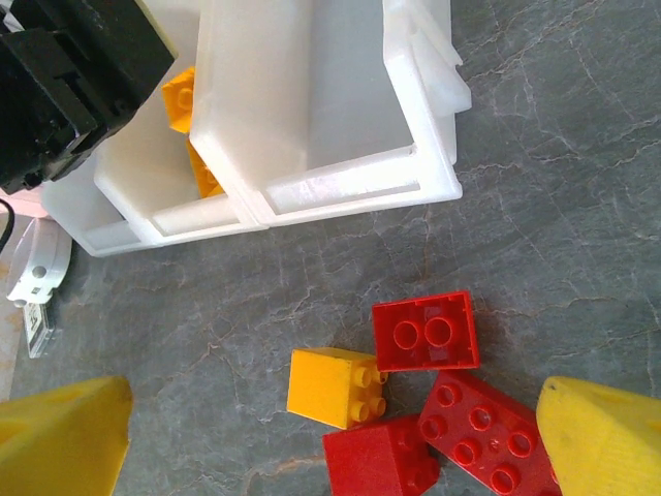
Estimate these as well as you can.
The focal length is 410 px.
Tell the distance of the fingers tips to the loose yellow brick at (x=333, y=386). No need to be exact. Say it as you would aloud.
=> eleven centimetres
